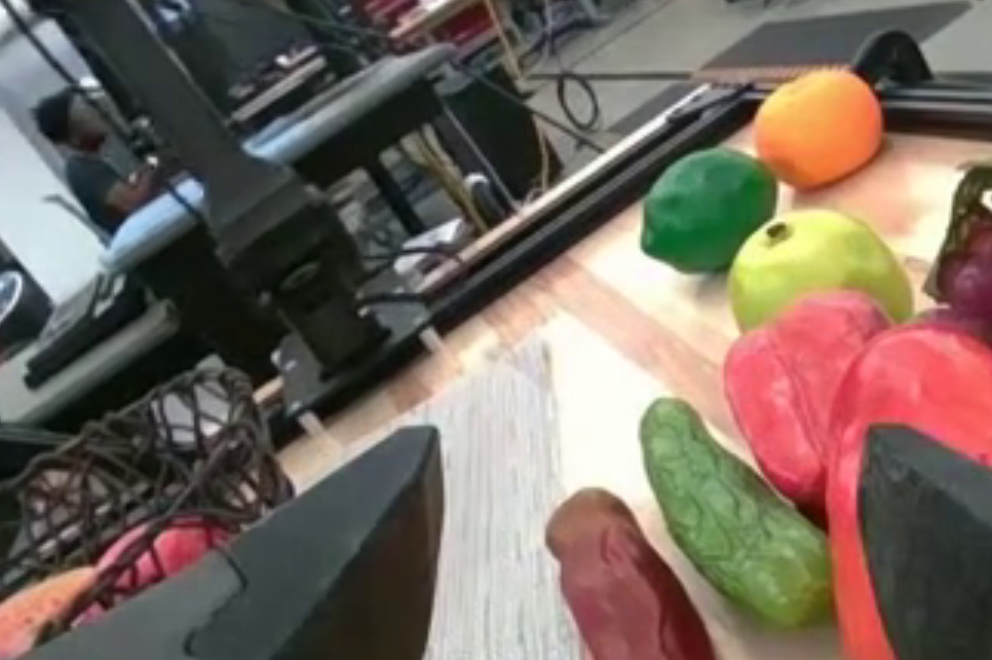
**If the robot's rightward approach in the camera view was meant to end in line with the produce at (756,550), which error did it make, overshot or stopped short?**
stopped short

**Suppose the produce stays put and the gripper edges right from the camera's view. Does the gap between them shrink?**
yes

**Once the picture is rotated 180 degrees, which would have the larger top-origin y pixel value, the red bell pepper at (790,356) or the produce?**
the red bell pepper

